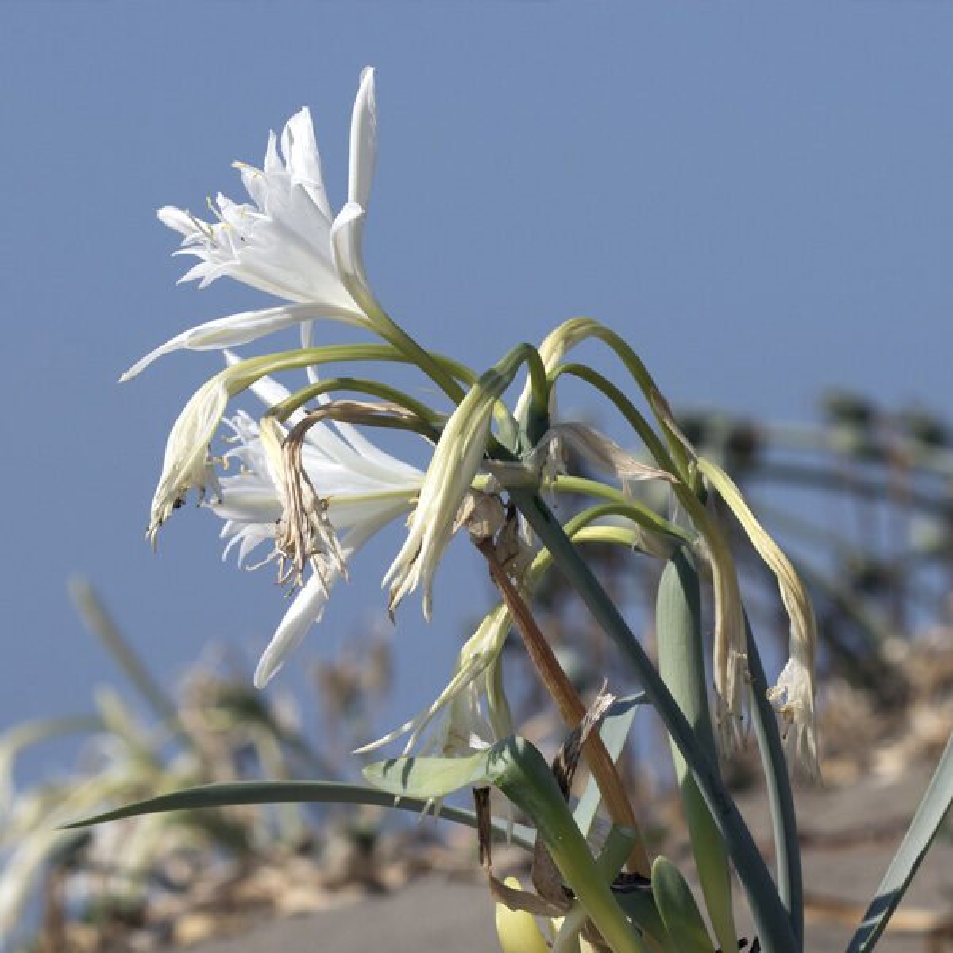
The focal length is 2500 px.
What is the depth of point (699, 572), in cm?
55.8
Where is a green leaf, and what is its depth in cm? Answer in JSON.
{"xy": [288, 798], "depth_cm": 54.3}
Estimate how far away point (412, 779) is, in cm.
52.2
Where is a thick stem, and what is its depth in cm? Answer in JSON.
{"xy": [569, 706], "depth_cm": 54.3}
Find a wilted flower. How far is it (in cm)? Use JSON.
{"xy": [802, 628], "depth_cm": 52.8}
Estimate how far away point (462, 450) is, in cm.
49.0
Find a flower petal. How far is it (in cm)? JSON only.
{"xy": [237, 331], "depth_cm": 52.3}
